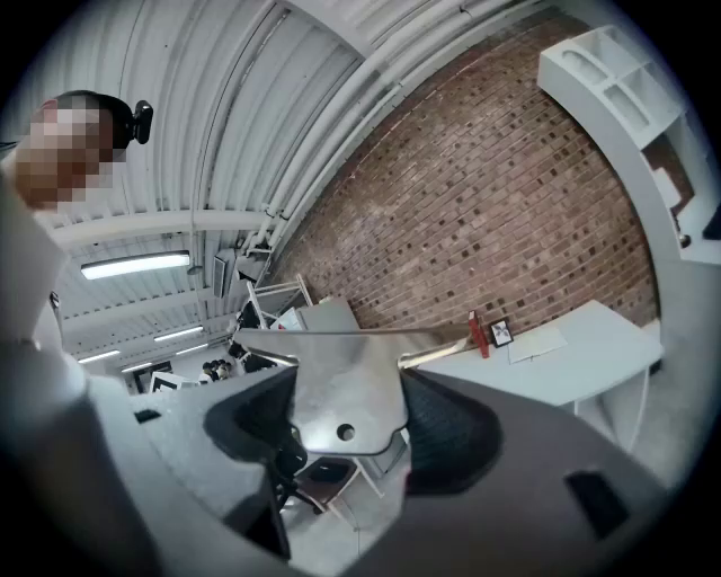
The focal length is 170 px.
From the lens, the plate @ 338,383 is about 0.08 m away.
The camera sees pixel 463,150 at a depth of 0.79 m.
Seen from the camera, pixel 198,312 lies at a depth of 2.90 m.
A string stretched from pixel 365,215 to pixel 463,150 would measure 0.84 m.
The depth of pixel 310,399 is 0.08 m.
